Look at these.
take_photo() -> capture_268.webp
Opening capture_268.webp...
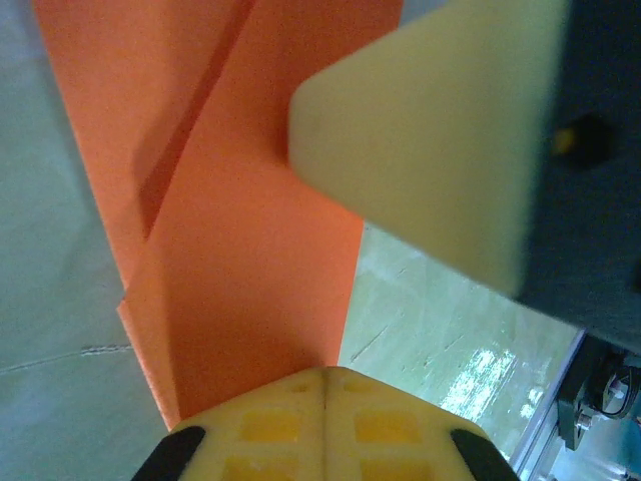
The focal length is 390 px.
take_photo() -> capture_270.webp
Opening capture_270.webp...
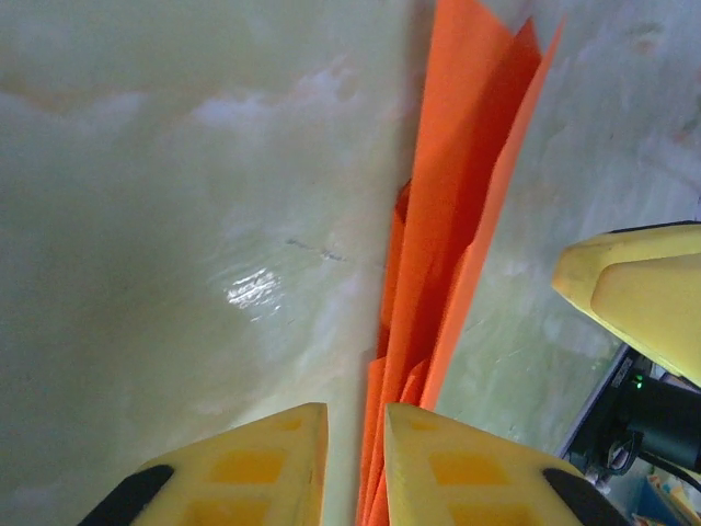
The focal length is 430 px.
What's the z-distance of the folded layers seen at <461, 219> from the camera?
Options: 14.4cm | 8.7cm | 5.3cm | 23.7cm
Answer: 14.4cm
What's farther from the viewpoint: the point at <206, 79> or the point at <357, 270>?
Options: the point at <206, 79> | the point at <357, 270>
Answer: the point at <357, 270>
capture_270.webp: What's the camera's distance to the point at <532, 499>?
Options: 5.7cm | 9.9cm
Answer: 5.7cm
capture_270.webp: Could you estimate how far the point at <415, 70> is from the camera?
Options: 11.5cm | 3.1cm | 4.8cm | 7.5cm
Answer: 11.5cm
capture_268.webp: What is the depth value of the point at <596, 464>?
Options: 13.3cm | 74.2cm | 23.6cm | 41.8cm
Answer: 41.8cm
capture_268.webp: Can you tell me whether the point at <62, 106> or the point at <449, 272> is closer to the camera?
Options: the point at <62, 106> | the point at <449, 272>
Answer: the point at <62, 106>
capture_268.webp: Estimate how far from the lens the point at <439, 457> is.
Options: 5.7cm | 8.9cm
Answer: 5.7cm
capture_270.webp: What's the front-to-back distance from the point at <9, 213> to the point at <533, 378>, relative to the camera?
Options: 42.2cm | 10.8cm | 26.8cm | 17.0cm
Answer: 17.0cm
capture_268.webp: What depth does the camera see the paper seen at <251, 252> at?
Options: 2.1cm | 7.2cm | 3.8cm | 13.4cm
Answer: 7.2cm
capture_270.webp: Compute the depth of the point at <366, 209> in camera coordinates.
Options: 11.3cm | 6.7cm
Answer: 11.3cm
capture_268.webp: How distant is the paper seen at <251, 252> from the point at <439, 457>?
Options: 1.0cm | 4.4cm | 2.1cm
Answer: 4.4cm
